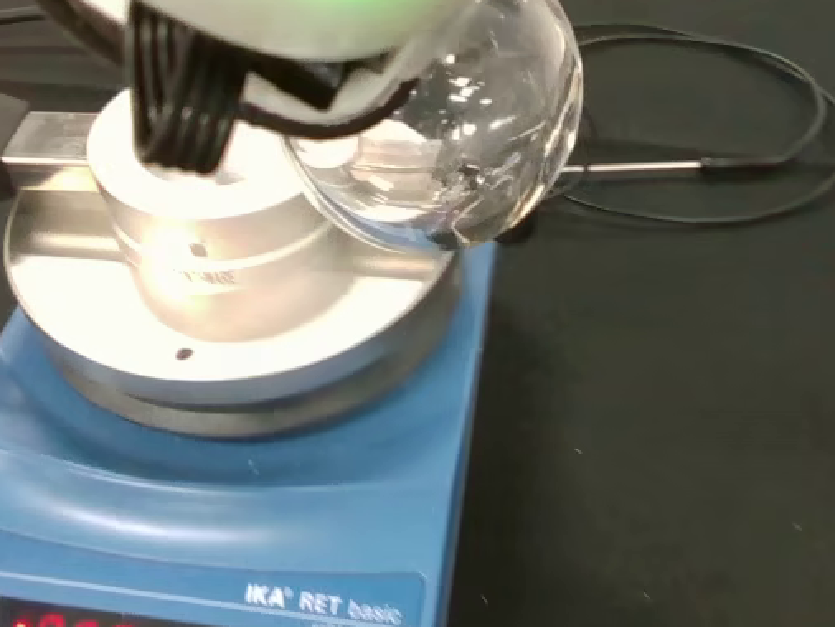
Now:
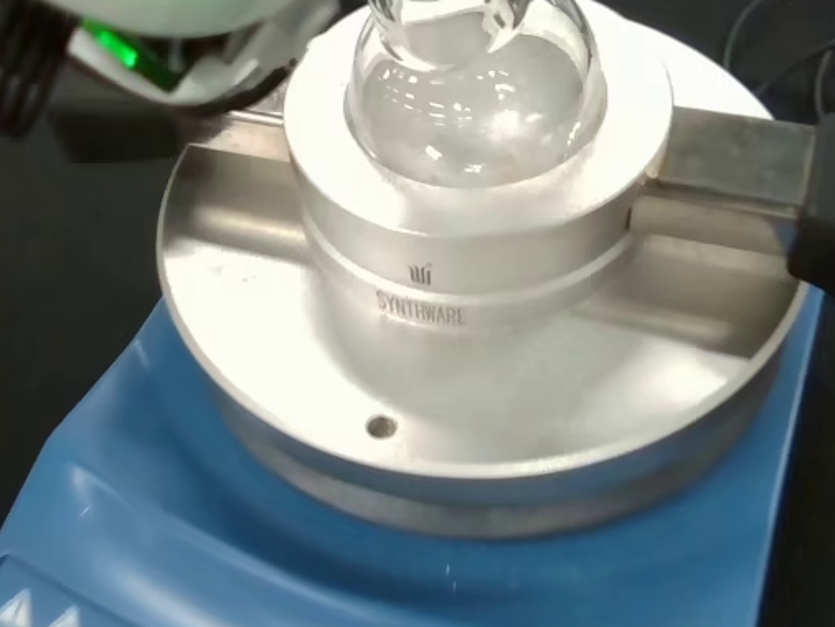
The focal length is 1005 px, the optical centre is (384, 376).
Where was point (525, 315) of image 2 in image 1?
[278, 272]
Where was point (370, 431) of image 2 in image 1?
[178, 358]
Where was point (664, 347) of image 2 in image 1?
[371, 281]
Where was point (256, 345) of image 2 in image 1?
[89, 318]
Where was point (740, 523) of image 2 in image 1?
[446, 399]
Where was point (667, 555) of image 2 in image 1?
[400, 426]
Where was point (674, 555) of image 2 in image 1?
[404, 425]
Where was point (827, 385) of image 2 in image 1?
[527, 328]
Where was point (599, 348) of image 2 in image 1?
[331, 288]
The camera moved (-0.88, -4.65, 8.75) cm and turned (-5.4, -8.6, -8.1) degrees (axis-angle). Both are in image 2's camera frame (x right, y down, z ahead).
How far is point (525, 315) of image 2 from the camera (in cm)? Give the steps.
Same point in image 1: (278, 272)
Lens distortion: small
With the camera's turn undone = (278, 272) rotated by (5.4, 8.6, 8.1) degrees = (451, 172)
Shift in y = 172 − 315 = -143 px
Pixels from centre = 172 − 376 = -204 px
Depth = (focal length × move down − pixels from centre × move ahead) / shift = (1005 × (-4.65) − (-204) × 8.75) / (-143) = (-4673.25 − (-1785)) / (-143) = -2888.25 / (-143) = 20.2 cm
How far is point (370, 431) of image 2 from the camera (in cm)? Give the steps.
Same point in image 1: (178, 358)
Lens distortion: small
With the camera's turn undone = (178, 358) rotated by (5.4, 8.6, 8.1) degrees = (341, 246)
Shift in y = 246 − 431 = -185 px
Pixels from centre = 246 − 376 = -130 px
Depth = (focal length × move down − pixels from centre × move ahead) / shift = (1005 × (-4.65) − (-130) × 8.75) / (-185) = (-4673.25 − (-1137.5)) / (-185) = -3535.75 / (-185) = 19.1 cm
